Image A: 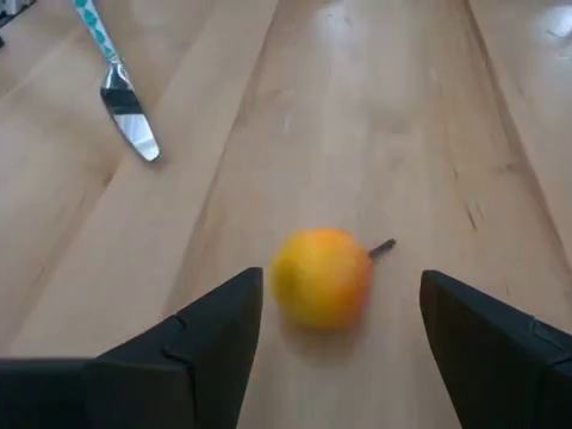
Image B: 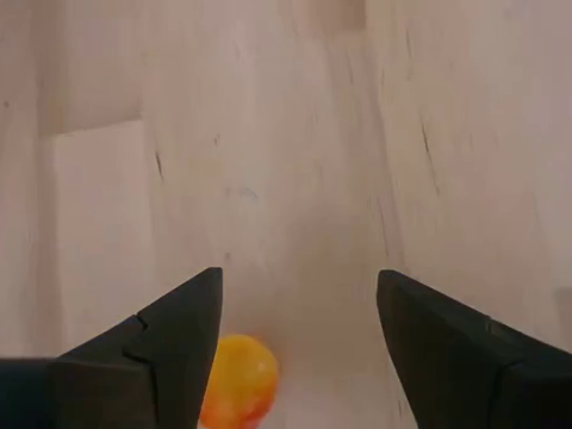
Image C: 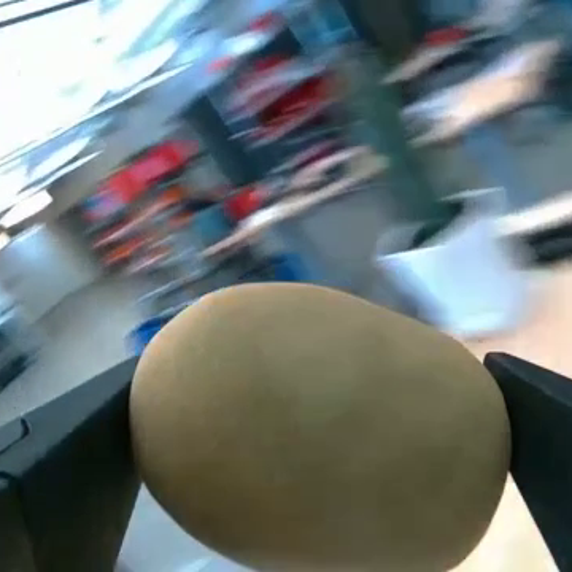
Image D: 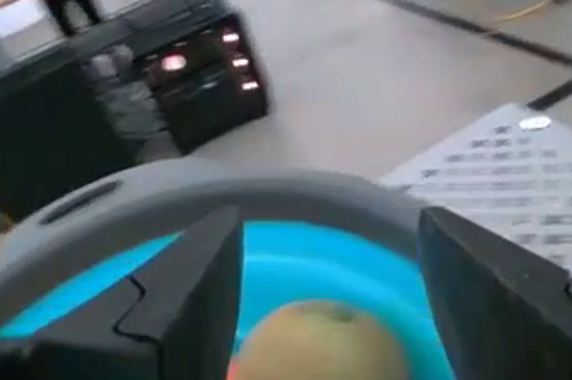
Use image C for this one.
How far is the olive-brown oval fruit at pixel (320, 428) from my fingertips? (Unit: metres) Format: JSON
{"value_m": 0.032}
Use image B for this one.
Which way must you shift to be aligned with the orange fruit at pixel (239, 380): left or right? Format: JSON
{"value": "left"}
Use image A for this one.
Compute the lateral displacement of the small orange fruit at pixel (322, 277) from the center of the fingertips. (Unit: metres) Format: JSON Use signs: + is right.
{"right_m": -0.008}
